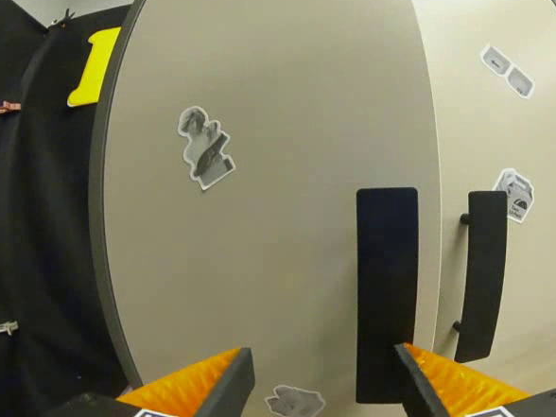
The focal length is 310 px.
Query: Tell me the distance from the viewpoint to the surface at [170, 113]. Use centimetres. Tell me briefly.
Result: 20.9 centimetres or so.
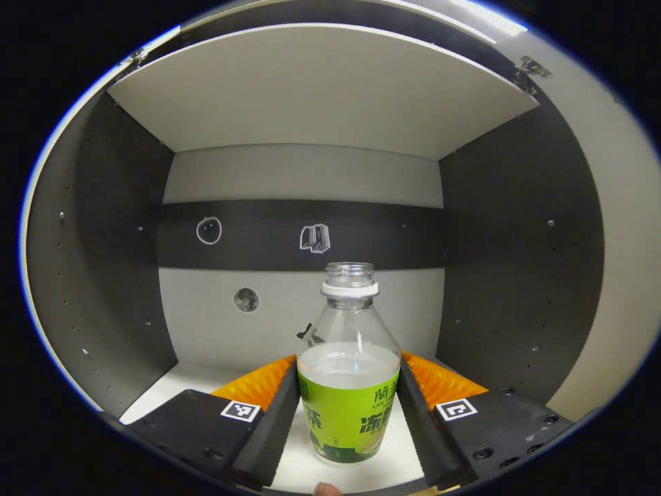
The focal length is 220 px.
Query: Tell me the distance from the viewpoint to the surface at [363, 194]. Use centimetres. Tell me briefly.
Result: 35.2 centimetres or so.
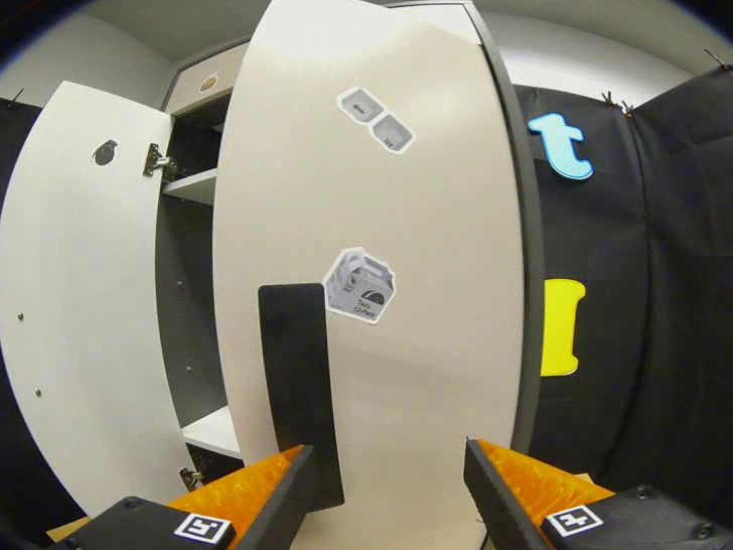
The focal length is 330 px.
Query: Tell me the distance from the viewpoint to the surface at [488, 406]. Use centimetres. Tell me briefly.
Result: 26.6 centimetres or so.
